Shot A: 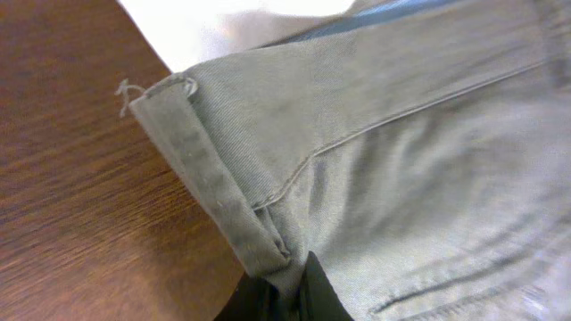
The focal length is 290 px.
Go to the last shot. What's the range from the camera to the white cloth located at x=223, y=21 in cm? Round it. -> Looks like 11 centimeters.
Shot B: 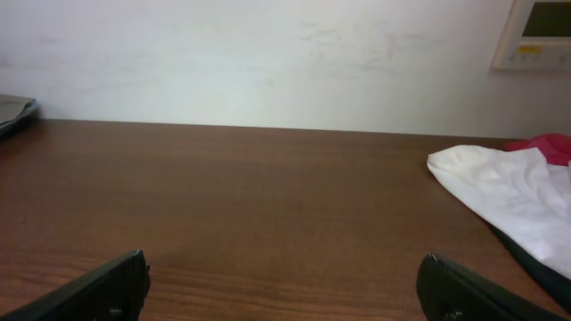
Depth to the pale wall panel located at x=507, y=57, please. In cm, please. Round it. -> Depth: 52 centimeters.
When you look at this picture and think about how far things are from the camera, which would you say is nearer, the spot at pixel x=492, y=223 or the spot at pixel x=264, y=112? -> The spot at pixel x=492, y=223 is nearer.
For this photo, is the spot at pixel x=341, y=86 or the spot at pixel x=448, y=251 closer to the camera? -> It's the spot at pixel x=448, y=251.
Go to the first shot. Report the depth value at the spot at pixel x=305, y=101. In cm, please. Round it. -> Roughly 12 centimeters from the viewpoint.
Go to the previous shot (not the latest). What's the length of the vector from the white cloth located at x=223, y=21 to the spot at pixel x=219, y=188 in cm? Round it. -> I'd say 7 centimeters.
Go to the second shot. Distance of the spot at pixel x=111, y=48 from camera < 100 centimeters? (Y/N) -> Y
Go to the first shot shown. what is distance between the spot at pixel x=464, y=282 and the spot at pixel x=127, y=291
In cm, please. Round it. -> 16 centimeters
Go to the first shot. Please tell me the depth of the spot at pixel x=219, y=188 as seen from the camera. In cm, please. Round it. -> Around 10 centimeters.
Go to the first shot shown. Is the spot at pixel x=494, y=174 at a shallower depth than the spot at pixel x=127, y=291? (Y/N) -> N
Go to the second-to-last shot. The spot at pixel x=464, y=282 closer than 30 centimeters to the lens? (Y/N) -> Y
